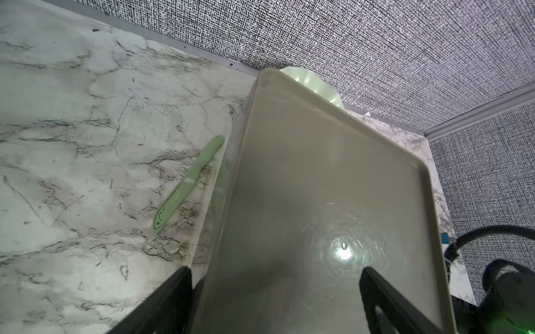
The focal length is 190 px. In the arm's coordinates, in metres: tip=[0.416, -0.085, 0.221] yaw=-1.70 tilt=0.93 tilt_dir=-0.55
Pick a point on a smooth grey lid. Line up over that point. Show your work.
Smooth grey lid: at (329, 209)
Spot straight below the gripper: (260, 270)
Offset right in the picture ≈ 0.052 m
Offset up in the picture ≈ 0.035 m
Picture right, in the arm's axes = (cos(yaw), sin(yaw)) = (cos(-1.70), sin(-1.70)) = (-0.129, -0.992)
Picture up, in the arm's axes = (-sin(yaw), cos(yaw)) = (0.992, -0.129)
Move = offset right × picture right + offset up × picture up = 0.052 × (-0.129, -0.992) + 0.035 × (0.992, -0.129) = (0.028, -0.056) m
Target = tip + move = (0.416, -0.085) + (0.028, -0.056) = (0.444, -0.141) m
Distance to move = √(0.028² + (-0.056)²) = 0.063 m
Already lined up (within 0.02 m)? 0.063 ≥ 0.02, so no
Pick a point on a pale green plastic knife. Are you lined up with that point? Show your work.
Pale green plastic knife: at (188, 182)
Spot straight below the gripper: (260, 270)
Offset right in the picture ≈ -0.031 m
Offset up in the picture ≈ 0.094 m
Picture right, in the arm's axes = (cos(yaw), sin(yaw)) = (cos(-1.70), sin(-1.70)) = (-0.129, -0.992)
Picture up, in the arm's axes = (-sin(yaw), cos(yaw)) = (0.992, -0.129)
Move = offset right × picture right + offset up × picture up = -0.031 × (-0.129, -0.992) + 0.094 × (0.992, -0.129) = (0.097, 0.019) m
Target = tip + move = (0.416, -0.085) + (0.097, 0.019) = (0.513, -0.066) m
Distance to move = √(0.097² + 0.019²) = 0.099 m
Lined up (within 0.02 m)? 0.099 ≥ 0.02, so no
